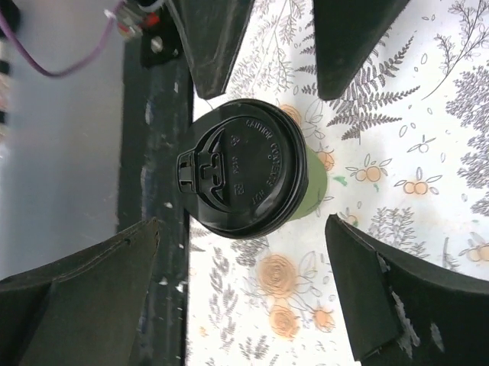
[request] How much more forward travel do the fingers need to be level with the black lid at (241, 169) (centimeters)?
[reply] 4.1 centimeters
